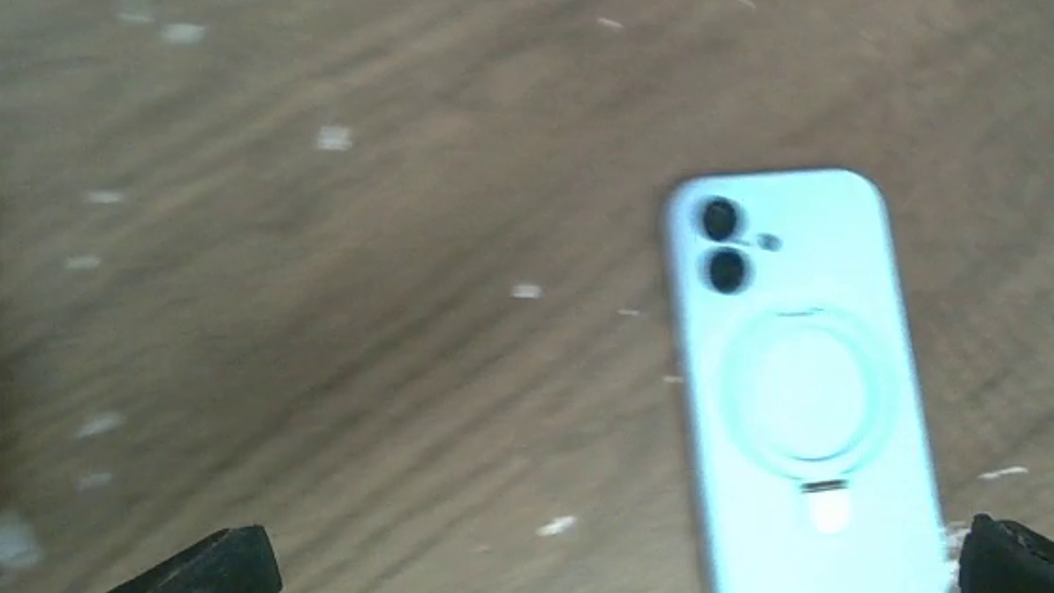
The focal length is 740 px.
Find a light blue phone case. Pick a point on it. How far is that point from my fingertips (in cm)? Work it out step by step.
Where the fingertips would meet: pixel (617, 568), depth ≈ 9.5 cm
Light blue phone case: pixel (818, 491), depth ≈ 23.7 cm
Ahead = object depth - fingertip depth = 23.7 - 9.5 = 14.2 cm
Right of the fingertips ≈ 6.5 cm
Down from the fingertips ≈ 2.7 cm
Distance = sqrt(ahead^2 + right^2 + down^2) = sqrt(14.2^2 + 6.5^2 + 2.7^2) = 15.8 cm
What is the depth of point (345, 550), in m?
0.232
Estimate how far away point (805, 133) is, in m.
0.273
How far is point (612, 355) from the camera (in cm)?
25.1
